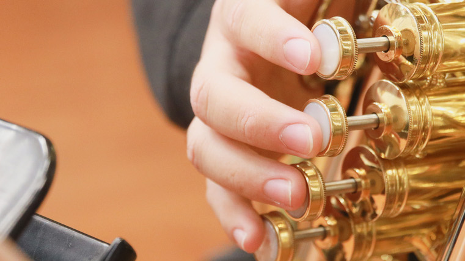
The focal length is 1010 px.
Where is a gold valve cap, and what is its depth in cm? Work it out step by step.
Position in the image: (398, 119)
Edges: (386, 80), (407, 155)
Size in the image = √((407 - 386)² + (155 - 80)²) = 78 px
Real size ≈ 3.2 cm
Depth = focal length × real size / size in the image = 1010 × 3.2 / 78 = 41.4 cm
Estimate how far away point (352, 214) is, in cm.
45.8
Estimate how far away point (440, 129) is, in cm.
41.4
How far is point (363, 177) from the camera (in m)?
0.44
